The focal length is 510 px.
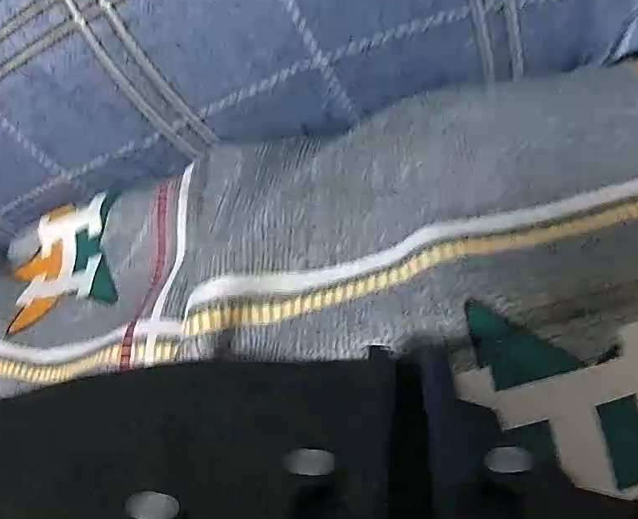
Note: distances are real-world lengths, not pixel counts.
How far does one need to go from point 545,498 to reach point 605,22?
0.731 ft

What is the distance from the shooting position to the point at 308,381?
13.5cm

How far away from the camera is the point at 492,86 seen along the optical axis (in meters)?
0.214

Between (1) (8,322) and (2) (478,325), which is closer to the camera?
(2) (478,325)

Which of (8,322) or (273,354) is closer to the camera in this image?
(273,354)

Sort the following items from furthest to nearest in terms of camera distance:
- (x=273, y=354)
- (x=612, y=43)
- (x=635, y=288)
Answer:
(x=612, y=43), (x=273, y=354), (x=635, y=288)

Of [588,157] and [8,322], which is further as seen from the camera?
[8,322]

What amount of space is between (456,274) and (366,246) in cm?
3.3

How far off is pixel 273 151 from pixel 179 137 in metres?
0.049

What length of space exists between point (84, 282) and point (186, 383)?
0.389ft

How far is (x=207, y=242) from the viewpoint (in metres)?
0.199

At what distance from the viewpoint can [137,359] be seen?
0.583ft

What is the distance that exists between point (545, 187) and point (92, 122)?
20.4 centimetres

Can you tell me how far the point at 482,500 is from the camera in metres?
0.071

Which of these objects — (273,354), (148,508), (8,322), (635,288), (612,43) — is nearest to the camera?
(148,508)

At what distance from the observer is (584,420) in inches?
4.56

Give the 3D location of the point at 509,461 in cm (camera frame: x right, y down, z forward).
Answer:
(3.0, 3.4, 7.5)

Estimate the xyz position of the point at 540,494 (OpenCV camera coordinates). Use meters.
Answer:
(0.032, 0.036, 0.067)

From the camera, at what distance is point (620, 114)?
0.174 m

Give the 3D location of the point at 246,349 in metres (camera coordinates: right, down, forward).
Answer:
(-0.024, 0.029, 0.163)

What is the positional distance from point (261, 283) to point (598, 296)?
108 millimetres

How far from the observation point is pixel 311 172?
19.9cm

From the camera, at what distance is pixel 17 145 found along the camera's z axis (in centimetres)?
23.2
